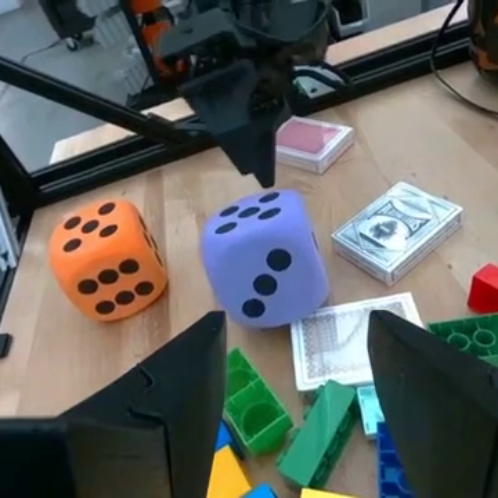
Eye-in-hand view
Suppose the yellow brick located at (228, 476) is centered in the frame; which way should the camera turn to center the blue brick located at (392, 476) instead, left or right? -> right
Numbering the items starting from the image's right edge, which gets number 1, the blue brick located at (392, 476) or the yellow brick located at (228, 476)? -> the blue brick
